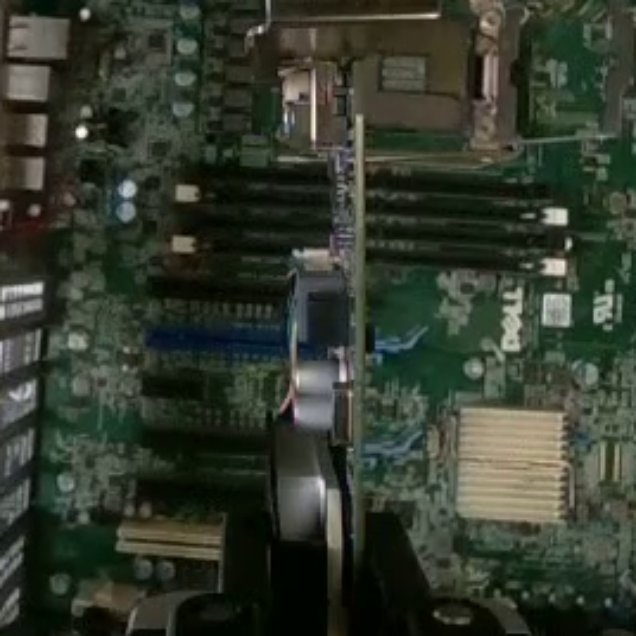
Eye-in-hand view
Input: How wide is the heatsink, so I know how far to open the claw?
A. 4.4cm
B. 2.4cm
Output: A. 4.4cm
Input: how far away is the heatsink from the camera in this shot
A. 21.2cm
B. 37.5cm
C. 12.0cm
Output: B. 37.5cm
